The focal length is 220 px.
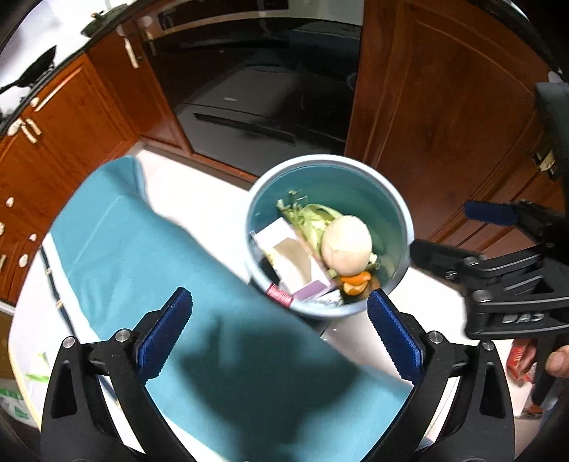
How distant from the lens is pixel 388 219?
0.304 m

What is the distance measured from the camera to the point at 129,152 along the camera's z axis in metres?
0.972

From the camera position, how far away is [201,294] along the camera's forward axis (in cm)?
18.7

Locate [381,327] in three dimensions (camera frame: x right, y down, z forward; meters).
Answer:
(0.050, 0.047, 0.090)

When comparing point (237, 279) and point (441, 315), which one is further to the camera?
point (441, 315)

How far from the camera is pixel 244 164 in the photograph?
69.3cm

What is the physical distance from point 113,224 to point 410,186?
0.534m

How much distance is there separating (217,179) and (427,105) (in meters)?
0.810

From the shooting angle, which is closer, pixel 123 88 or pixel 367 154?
pixel 367 154

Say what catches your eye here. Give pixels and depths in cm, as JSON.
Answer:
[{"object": "teal cloth", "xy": [142, 256], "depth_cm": 20.9}]

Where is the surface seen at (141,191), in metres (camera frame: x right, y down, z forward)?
(-0.287, -0.083, 0.390)

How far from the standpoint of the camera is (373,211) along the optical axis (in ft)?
1.110

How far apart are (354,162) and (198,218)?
2.170ft

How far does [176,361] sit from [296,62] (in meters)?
0.452

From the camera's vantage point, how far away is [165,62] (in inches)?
16.14

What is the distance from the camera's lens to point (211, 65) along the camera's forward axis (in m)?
0.377

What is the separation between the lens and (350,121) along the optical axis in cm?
34.6
